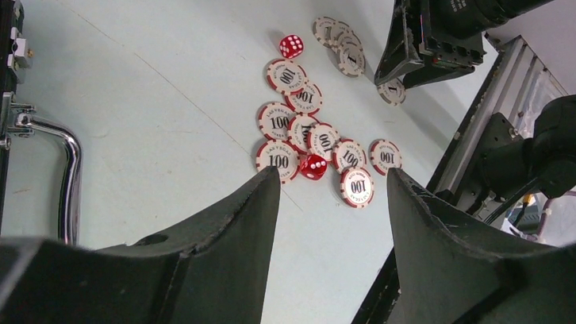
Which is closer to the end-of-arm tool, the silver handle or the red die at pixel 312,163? red die
